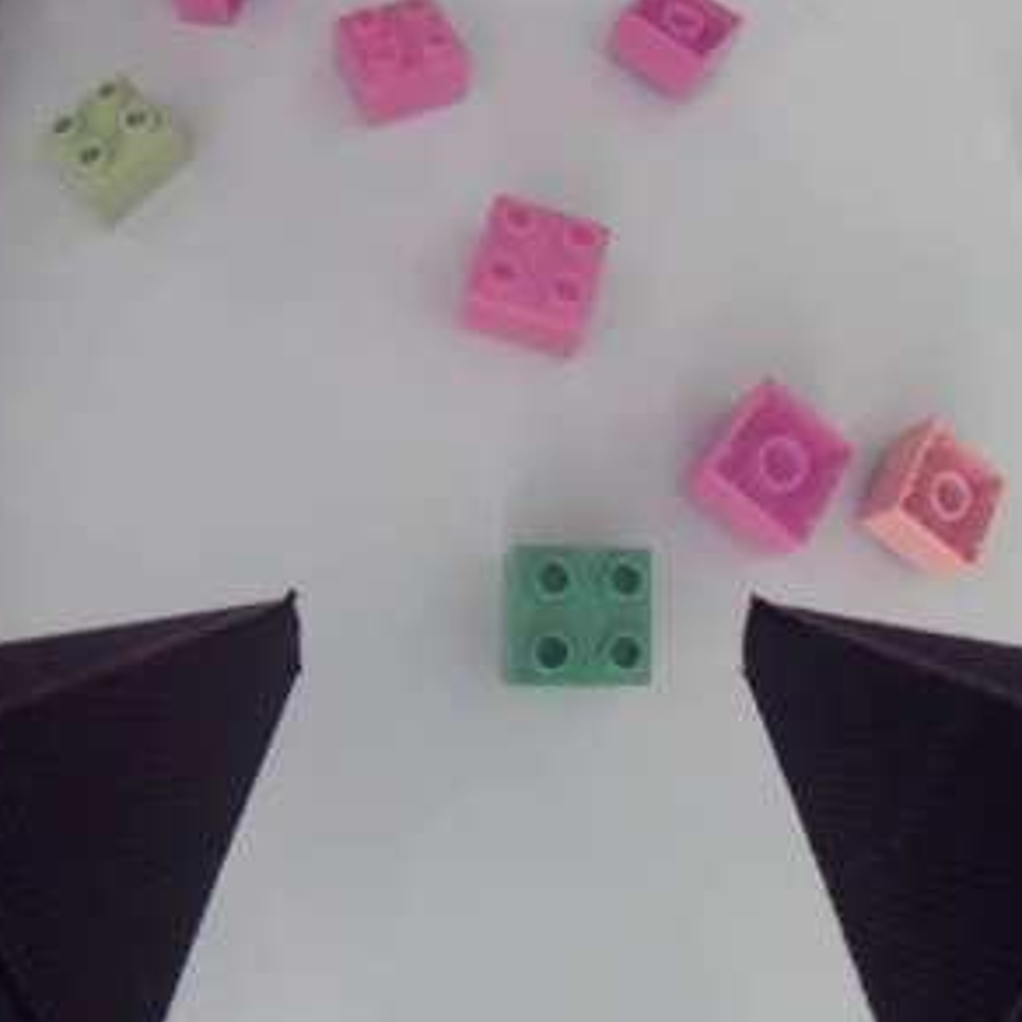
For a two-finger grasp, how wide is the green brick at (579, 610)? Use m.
0.032m
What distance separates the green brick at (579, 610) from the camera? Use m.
0.172m
